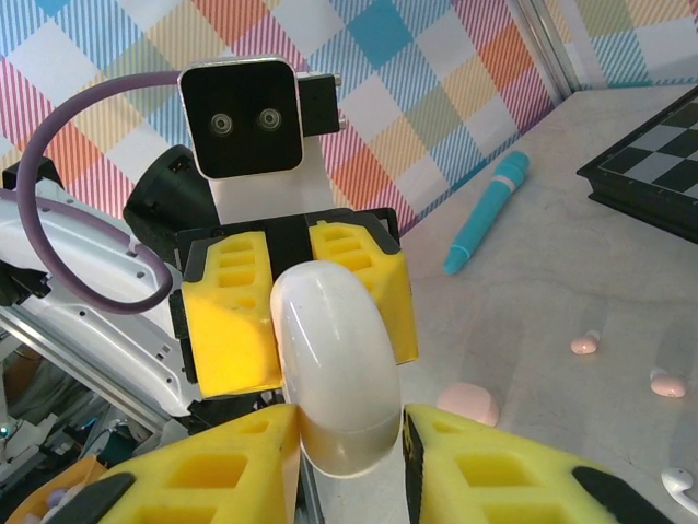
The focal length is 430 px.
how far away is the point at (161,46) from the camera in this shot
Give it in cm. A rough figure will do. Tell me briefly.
65 centimetres.
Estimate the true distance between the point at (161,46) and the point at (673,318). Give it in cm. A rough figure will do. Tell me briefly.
Somewhere around 74 centimetres.
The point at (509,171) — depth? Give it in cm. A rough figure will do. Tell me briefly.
Maybe 65 centimetres.
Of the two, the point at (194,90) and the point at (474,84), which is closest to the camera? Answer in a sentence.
The point at (194,90) is nearer the lens.
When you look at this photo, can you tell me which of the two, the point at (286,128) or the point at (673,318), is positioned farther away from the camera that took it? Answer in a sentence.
It's the point at (673,318).
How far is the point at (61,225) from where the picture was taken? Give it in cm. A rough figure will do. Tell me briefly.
33 centimetres, roughly.
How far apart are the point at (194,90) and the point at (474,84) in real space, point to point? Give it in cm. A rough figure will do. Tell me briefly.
Roughly 76 centimetres in a straight line.
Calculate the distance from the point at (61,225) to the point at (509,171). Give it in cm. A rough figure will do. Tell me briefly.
58 centimetres
